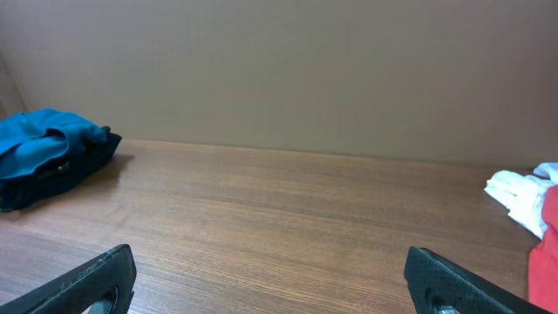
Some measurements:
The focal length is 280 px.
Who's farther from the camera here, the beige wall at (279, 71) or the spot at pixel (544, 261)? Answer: The beige wall at (279, 71)
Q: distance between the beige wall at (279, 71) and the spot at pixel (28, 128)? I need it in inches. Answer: ~19.9 inches
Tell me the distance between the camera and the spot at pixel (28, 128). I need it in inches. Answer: ~21.4 inches
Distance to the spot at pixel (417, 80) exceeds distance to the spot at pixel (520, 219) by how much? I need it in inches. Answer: ~4.9 inches
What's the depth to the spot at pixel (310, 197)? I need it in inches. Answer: ~18.8 inches
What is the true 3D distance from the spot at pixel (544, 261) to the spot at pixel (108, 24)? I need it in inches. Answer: ~35.3 inches
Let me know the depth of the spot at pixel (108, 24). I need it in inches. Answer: ~26.1 inches
